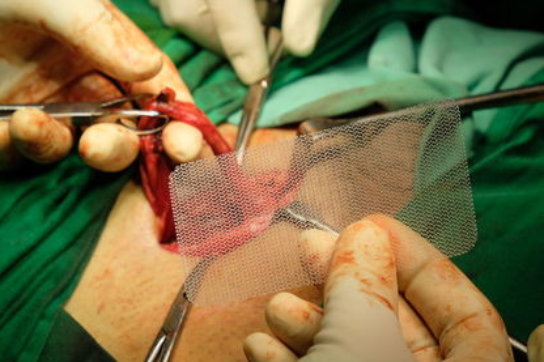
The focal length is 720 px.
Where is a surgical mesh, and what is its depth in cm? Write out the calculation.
Pixel: (319, 191)
Opposite edges: (178, 241), (463, 154)
Apparent size = sqrt((463 - 178)^2 + (241 - 154)^2) = 298 px
True size: about 11.5 cm
Depth = focal length * true size / apparent size = 720 * 11.5 / 298 = 27.8 cm
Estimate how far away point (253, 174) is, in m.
0.287
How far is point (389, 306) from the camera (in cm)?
23.1
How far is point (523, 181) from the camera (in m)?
0.325
